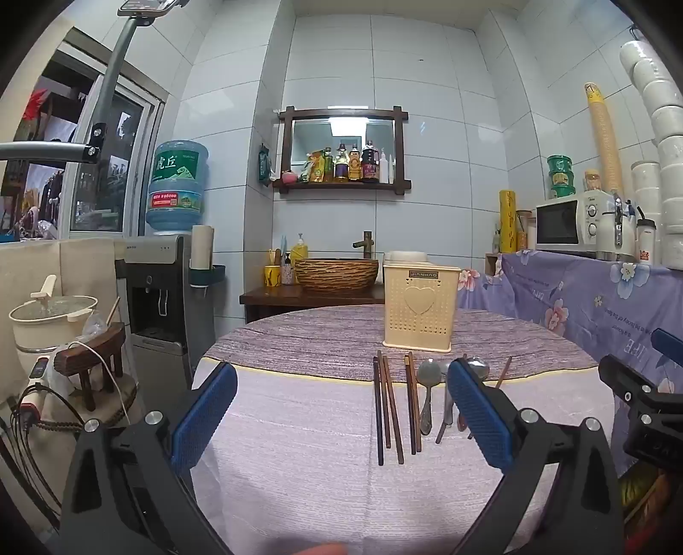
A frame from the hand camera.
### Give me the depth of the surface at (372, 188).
1381mm

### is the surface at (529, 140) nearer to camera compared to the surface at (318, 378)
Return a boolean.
False

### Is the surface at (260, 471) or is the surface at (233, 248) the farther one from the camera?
The surface at (233, 248)

